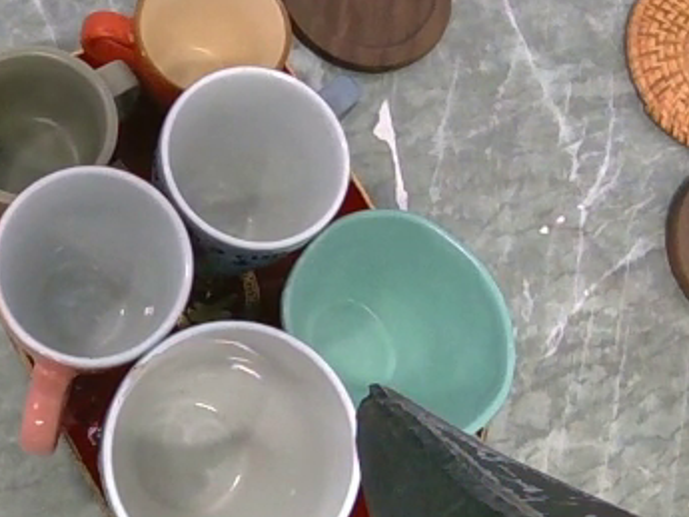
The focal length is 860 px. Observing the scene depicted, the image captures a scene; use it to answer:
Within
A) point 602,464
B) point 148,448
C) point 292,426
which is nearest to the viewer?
point 292,426

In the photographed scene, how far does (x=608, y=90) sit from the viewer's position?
0.48m

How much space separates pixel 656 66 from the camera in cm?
48.7

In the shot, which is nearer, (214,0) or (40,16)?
(214,0)

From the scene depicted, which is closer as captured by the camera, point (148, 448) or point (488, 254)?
point (148, 448)

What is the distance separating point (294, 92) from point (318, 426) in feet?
0.40

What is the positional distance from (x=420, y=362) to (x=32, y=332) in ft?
0.56

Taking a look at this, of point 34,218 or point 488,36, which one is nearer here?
point 34,218

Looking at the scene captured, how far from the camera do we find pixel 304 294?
1.148 ft

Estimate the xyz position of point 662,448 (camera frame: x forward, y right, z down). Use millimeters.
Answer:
(440, 144, 89)

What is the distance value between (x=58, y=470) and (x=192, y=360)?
0.10 m

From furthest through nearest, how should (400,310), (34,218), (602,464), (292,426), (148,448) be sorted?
1. (602,464)
2. (400,310)
3. (148,448)
4. (292,426)
5. (34,218)

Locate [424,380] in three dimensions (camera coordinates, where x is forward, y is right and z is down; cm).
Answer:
(37.8, 3.2, 5.2)

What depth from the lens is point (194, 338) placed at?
0.888 feet

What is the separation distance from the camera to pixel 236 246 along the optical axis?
11.61 inches

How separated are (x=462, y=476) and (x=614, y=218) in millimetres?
378

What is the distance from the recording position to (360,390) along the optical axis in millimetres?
389

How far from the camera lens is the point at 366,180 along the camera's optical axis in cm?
42.3

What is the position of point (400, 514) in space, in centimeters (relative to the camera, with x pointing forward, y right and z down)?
(12.6, 0.7, 3.7)

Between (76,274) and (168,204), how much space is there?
0.08m

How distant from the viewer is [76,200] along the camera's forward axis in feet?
0.96

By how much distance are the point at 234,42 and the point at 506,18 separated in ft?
0.57

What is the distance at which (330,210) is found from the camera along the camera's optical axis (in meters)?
0.31
